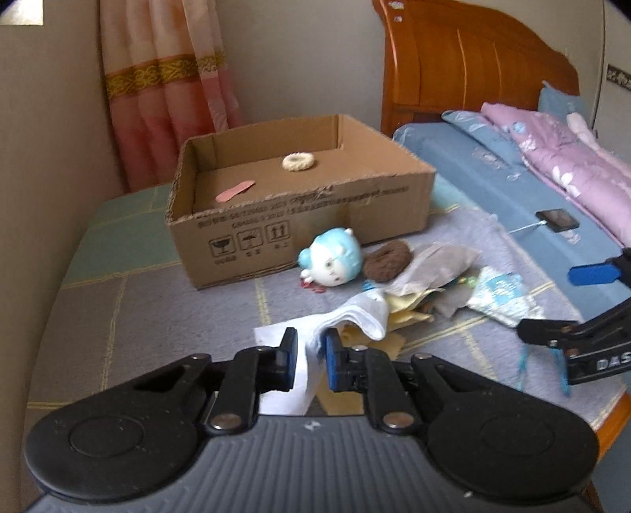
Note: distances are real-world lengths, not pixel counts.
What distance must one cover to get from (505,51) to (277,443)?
5.501 ft

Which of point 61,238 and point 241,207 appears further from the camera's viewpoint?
point 61,238

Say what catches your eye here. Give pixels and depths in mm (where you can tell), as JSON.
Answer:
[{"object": "brown knitted ring", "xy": [389, 260]}, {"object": "white cloth", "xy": [355, 315]}, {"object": "cardboard box", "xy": [315, 225], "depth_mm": 254}, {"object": "pink strip", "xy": [236, 190], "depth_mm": 354}, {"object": "light blue plush toy", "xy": [333, 262], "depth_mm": 231}, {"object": "cream knitted ring", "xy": [298, 161]}]

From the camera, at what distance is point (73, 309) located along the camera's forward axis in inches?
9.34

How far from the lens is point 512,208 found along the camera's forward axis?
0.591 meters

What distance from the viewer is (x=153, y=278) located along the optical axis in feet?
0.889

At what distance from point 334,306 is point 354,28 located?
114.9 centimetres

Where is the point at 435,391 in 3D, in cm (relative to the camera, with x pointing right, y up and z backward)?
(3.4, -3.4, -7.0)

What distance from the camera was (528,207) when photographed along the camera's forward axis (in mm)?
577

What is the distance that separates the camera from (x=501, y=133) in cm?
79.0

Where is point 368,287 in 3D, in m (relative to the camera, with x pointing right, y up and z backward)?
(0.049, -0.019, -0.253)

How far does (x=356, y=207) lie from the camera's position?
10.10 inches

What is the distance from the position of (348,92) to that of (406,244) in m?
1.062

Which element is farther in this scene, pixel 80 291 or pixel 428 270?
pixel 80 291

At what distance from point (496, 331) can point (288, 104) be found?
1074 millimetres

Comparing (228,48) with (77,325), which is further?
(228,48)

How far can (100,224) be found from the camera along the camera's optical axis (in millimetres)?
354

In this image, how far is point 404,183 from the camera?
255mm
